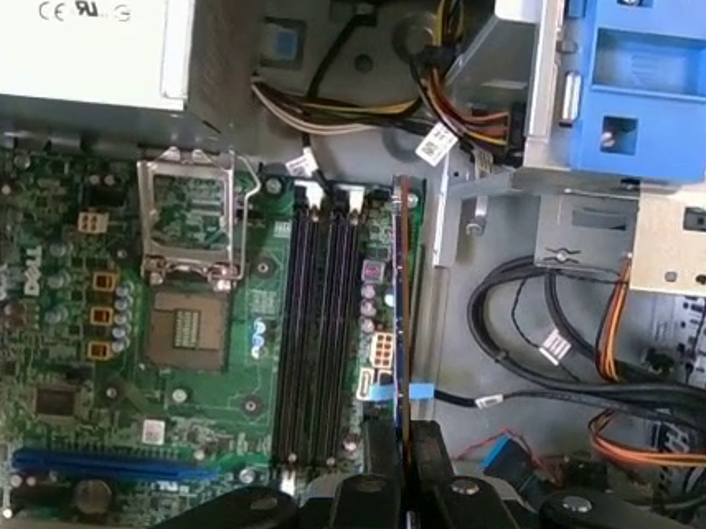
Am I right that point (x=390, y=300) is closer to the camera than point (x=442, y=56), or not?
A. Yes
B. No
B
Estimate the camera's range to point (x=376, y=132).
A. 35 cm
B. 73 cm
A
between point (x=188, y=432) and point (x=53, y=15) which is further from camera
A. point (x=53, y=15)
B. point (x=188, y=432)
B
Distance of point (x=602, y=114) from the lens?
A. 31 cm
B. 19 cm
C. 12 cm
B
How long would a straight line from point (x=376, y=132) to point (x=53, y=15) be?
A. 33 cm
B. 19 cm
B
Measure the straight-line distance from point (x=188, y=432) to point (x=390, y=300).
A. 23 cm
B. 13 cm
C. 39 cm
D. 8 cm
B
